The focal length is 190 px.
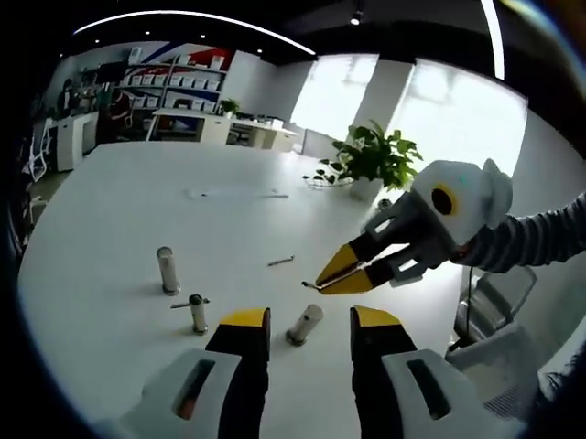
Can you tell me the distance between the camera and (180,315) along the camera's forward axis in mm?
173

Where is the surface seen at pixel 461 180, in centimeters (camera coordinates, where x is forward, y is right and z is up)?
(10.7, 11.5, 3.2)

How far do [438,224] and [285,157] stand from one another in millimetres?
1031

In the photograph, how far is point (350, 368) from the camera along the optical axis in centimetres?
19.0

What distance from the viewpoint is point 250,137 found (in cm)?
348.0

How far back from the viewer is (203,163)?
59.6 cm

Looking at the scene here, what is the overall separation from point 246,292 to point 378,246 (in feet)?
0.599

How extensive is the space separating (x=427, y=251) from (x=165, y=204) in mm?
455

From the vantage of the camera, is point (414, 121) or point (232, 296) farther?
point (414, 121)

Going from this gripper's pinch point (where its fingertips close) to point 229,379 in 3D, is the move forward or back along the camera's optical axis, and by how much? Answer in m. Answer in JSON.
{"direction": "back", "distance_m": 0.071}

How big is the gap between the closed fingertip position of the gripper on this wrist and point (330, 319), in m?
0.162

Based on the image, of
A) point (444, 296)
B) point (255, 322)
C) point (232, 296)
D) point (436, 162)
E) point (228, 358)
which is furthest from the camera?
point (444, 296)

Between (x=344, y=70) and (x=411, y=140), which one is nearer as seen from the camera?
(x=411, y=140)

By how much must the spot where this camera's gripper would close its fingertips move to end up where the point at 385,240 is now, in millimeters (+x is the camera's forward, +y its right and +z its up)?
(57, 71, 42)

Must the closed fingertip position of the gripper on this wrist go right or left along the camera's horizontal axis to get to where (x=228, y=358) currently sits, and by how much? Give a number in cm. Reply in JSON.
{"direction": "left", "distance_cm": 3.2}

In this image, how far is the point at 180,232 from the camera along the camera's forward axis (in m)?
0.288

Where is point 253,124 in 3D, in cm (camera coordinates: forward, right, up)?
(291.0, -90.4, 168.6)

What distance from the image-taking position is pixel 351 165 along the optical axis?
778mm

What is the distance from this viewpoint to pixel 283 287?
0.916ft

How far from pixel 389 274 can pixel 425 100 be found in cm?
298.2

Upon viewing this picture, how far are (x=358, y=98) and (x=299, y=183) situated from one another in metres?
3.108

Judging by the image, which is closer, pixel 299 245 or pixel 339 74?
pixel 299 245

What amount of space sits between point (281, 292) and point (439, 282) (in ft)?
1.524

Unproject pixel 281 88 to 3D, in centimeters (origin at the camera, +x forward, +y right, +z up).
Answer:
(428.2, -66.8, 366.6)

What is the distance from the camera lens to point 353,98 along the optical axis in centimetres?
290.4

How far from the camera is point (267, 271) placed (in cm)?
29.6

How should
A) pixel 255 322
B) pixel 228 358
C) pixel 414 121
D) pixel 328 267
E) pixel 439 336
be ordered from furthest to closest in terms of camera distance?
pixel 414 121, pixel 439 336, pixel 328 267, pixel 255 322, pixel 228 358
